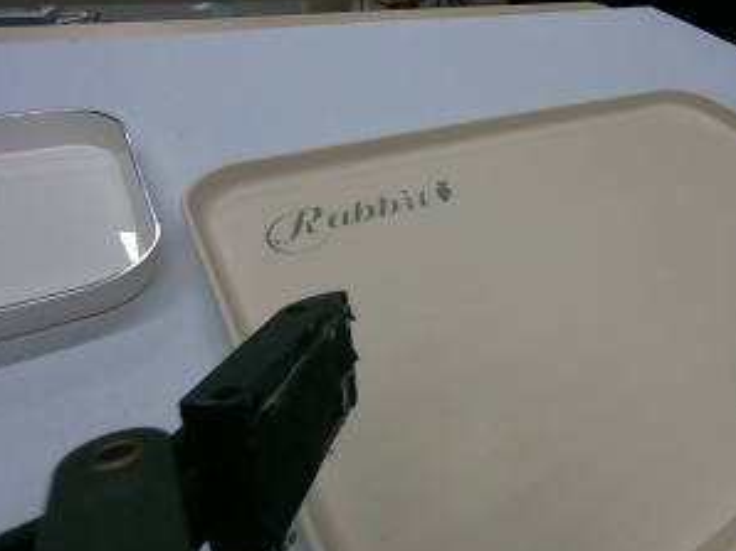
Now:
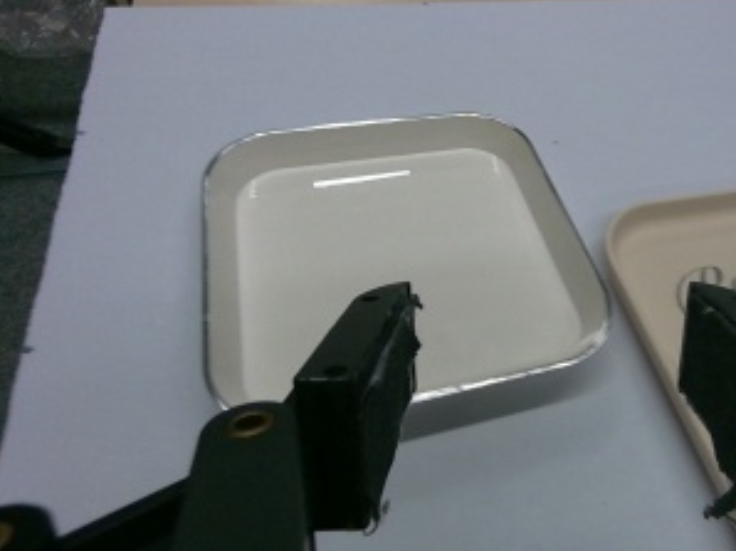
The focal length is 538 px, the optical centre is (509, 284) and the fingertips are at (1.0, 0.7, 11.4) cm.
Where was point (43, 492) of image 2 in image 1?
out of view
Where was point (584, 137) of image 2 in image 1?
[210, 126]
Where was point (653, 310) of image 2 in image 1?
[236, 248]
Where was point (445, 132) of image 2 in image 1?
[43, 129]
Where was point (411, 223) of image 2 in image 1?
out of view
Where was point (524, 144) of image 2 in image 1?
[119, 129]
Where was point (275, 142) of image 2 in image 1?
out of view
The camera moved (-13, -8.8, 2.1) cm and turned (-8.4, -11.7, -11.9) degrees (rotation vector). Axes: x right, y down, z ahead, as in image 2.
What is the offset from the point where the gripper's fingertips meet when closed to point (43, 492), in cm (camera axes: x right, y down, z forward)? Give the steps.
Same point in image 1: out of view, so can't triangulate
Estimated depth ≈ 17.2 cm
Right of the camera ≈ -15.1 cm
Down from the camera ≈ 6.7 cm
From the fingertips = (right, down, depth) - fingertips = (-15.1, 6.7, 17.2) - (1.0, 0.7, 11.4) = (-16.1, 6.0, 5.8) cm
Between the fingers? no
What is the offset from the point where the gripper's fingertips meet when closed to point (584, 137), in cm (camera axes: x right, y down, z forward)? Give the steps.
Same point in image 1: (210, 126)
Lens distortion: small
Without the rotation = (210, 126) rotated by (8.4, 11.7, 11.9) degrees = (372, 6)
Shift in x = 372 - 584 = -212 px
Pixels from centre = 372 - 509 = -137 px
Depth = (focal length · move right - pixels from centre · move ahead) / shift = (538 · (-13) - (-137) · 2.1) / (-212) = (-6994 - (-287.7)) / (-212) = -6706.3 / (-212) = 31.6 cm
Right of the camera = (x - centre x) · depth / focal length = (584 - 509) · 31.6 / 538 = 4.4 cm
Down from the camera = (y - centre y) · depth / focal length = (137 - 284) · 31.6 / 538 = -8.6 cm
From the fingertips = (right, down, depth) - fingertips = (4.4, -8.6, 31.6) - (1.0, 0.7, 11.4) = (3.4, -9.3, 20.2) cm
Between the fingers? no
